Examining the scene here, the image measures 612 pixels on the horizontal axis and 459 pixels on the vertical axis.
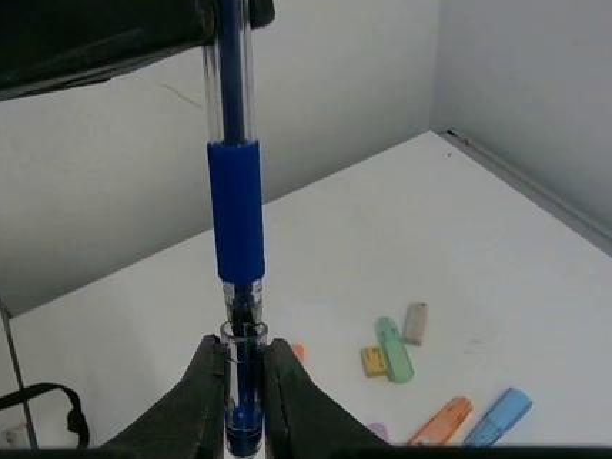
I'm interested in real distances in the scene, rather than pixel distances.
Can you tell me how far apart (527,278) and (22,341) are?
63.6cm

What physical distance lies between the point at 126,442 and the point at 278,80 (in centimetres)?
79.8

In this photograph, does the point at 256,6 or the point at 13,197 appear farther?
the point at 13,197

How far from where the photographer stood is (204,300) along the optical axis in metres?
0.711

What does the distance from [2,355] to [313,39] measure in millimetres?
603

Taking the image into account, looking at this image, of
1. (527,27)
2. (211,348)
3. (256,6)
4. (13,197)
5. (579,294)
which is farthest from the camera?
(527,27)

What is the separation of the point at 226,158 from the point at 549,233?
28.36 inches

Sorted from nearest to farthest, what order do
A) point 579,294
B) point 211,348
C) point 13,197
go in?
1. point 211,348
2. point 579,294
3. point 13,197

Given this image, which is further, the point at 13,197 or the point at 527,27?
the point at 527,27

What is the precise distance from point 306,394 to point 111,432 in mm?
559

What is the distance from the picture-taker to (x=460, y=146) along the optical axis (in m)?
0.938

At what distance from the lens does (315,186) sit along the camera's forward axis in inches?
33.76

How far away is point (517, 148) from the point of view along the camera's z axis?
88.5 centimetres

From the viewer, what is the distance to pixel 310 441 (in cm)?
8.0

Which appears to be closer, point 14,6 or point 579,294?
point 14,6

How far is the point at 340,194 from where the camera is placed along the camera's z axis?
0.838 metres

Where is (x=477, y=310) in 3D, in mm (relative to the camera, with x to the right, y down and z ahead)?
(199, 95, 669)

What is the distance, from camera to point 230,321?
0.124 m

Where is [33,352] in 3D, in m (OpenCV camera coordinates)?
(-0.343, 0.155, 0.670)

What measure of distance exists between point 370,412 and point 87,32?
53.7 cm

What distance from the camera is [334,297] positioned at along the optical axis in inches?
27.50

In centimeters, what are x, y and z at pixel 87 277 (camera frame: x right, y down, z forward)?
(-34.3, 7.5, 85.3)

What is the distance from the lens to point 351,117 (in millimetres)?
954
